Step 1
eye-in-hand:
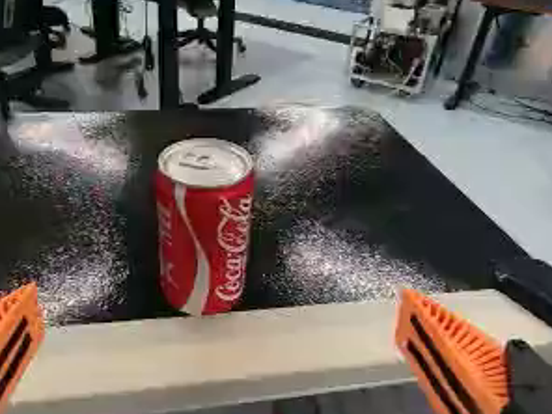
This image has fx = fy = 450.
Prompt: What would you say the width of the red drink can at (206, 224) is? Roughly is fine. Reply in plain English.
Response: Looks like 6 cm.

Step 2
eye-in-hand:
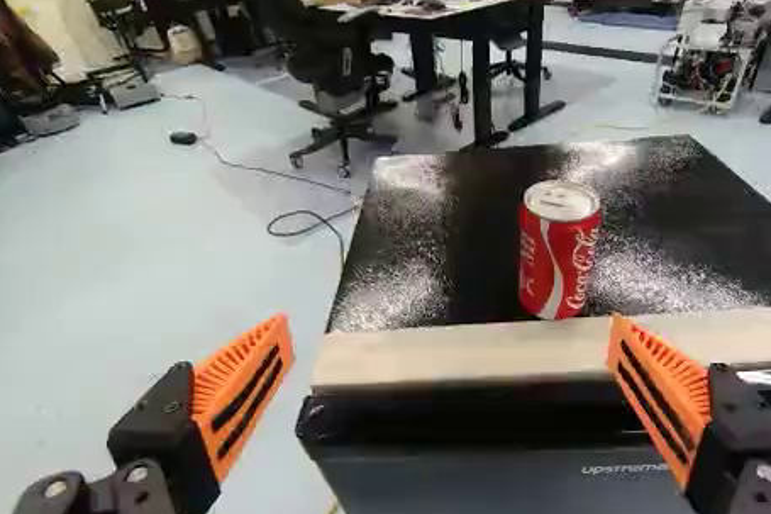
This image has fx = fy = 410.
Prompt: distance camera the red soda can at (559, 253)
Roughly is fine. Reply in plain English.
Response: 30 cm or so.

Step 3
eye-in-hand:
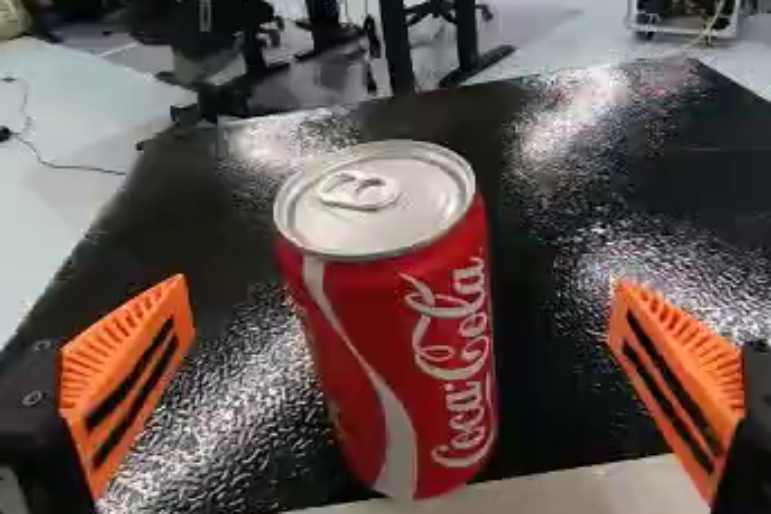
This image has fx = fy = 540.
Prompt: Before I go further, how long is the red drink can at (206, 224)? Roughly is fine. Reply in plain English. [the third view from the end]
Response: I make the red drink can at (206, 224) about 11 cm.

